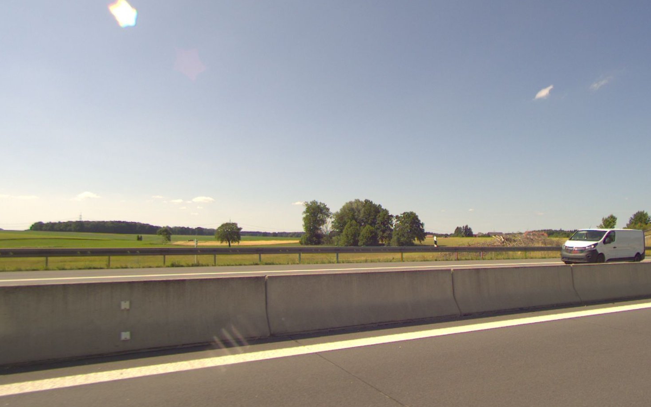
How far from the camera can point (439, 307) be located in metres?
7.38

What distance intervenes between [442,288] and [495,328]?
4.37ft

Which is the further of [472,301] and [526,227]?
[526,227]

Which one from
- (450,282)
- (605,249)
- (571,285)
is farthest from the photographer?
(605,249)

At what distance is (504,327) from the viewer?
6600 mm

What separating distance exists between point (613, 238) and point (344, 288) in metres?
21.6

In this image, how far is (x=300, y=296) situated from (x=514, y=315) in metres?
3.75

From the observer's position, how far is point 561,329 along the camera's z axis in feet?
20.6

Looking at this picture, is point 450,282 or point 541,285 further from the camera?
point 541,285

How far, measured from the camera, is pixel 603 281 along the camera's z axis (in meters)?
9.86

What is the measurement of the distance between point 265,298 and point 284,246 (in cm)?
1445

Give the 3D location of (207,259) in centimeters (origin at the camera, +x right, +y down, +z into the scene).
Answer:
(-495, 229, 1869)

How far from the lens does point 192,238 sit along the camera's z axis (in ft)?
64.7

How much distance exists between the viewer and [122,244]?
17334 millimetres

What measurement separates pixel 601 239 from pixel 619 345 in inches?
799

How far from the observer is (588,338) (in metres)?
5.71

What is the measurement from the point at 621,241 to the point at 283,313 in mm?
23165

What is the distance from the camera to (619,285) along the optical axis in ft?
32.7

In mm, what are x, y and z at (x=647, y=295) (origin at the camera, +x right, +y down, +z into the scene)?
(7534, 2049, 9732)

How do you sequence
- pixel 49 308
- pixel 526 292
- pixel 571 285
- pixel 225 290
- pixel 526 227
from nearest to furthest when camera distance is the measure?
pixel 49 308, pixel 225 290, pixel 526 292, pixel 571 285, pixel 526 227

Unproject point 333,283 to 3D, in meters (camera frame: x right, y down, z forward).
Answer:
(0.12, 1.17, 6.64)

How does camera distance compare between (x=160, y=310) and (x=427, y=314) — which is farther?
(x=427, y=314)

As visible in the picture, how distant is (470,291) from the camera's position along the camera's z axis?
310 inches
